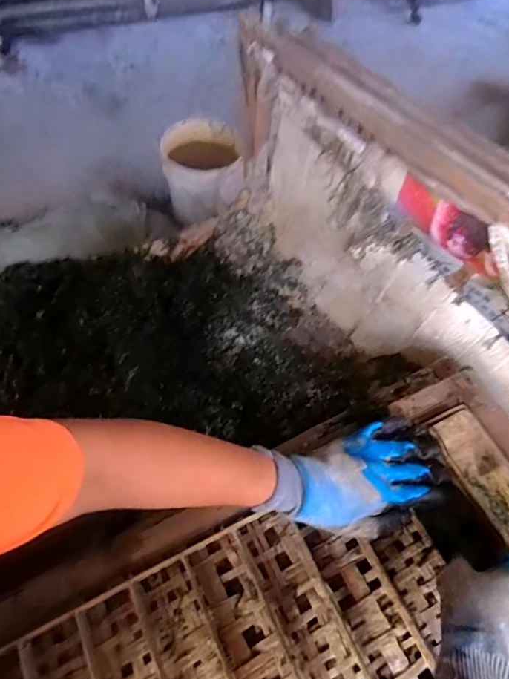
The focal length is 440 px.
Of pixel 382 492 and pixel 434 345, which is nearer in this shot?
pixel 382 492

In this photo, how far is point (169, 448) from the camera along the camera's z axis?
37.2cm

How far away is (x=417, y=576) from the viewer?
45.6 centimetres

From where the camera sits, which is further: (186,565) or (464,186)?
(464,186)

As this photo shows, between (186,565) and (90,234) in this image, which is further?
(90,234)

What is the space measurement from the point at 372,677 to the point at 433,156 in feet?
2.030

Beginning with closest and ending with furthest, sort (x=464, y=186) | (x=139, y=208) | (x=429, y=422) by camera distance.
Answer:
(x=429, y=422) < (x=464, y=186) < (x=139, y=208)

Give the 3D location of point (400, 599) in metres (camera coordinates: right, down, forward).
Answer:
(0.150, 0.268, 0.448)

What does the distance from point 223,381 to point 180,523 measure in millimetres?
244

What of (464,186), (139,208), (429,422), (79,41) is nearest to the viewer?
(429,422)

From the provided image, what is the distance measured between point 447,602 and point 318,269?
0.593m

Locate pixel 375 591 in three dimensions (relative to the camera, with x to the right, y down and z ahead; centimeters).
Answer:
(12.5, 26.1, 45.2)

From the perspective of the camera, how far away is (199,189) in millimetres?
1580

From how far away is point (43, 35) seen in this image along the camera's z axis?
7.236 feet

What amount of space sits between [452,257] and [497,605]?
46.3cm

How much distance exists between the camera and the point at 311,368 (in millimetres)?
706

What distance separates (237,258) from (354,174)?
0.941ft

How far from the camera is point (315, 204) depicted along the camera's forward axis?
77.4 centimetres

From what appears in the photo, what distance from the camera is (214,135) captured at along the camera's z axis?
163.1 centimetres

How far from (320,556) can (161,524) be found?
0.576ft

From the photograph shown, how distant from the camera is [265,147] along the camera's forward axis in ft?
2.633

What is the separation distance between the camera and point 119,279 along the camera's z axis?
64.3 centimetres

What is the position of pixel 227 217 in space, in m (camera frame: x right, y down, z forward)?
(-0.056, -0.254, 0.906)
